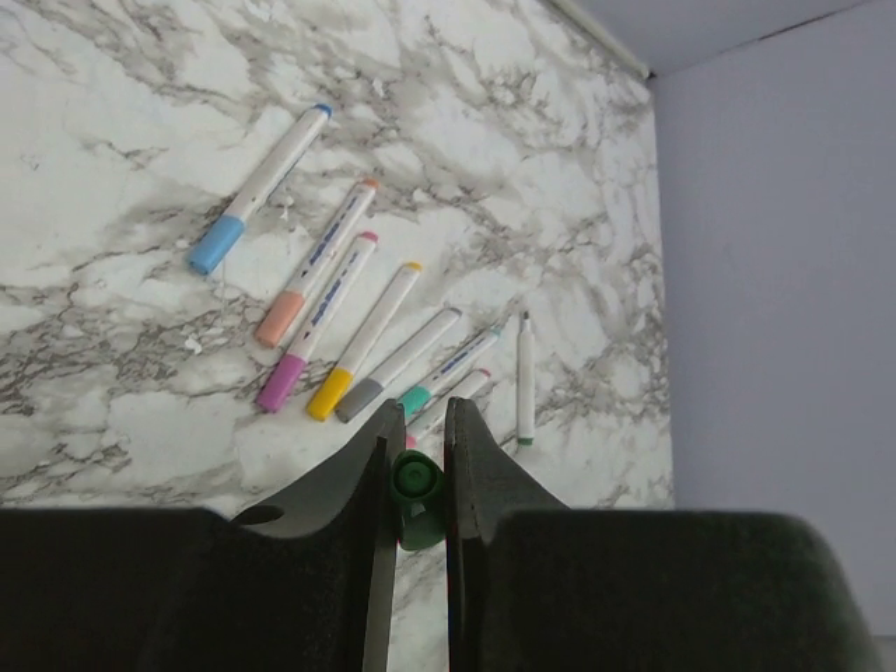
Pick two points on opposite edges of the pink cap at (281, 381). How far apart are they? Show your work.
Actual span ≈ 3.1 cm
Endpoints: (265, 409), (297, 357)
Span in pixels = √((297 - 265)² + (409 - 357)²) = 61 px
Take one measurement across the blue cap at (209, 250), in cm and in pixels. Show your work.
Actual span ≈ 3.2 cm
Endpoints: (194, 270), (237, 218)
Span in pixels = √((237 - 194)² + (270 - 218)²) = 67 px
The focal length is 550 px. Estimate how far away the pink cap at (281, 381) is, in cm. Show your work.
Distance = focal length · actual span / span in pixels = 550 · 3.1 / 61 = 28.0 cm
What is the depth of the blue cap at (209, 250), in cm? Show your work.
Distance = focal length · actual span / span in pixels = 550 · 3.2 / 67 = 26.3 cm
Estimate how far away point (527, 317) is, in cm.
47.1
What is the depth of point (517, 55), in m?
0.481
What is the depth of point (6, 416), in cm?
20.2
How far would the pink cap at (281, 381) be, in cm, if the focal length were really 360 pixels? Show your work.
Distance = focal length · actual span / span in pixels = 360 · 3.1 / 61 = 18.3 cm
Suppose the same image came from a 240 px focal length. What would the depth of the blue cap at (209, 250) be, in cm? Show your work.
Distance = focal length · actual span / span in pixels = 240 · 3.2 / 67 = 11.5 cm
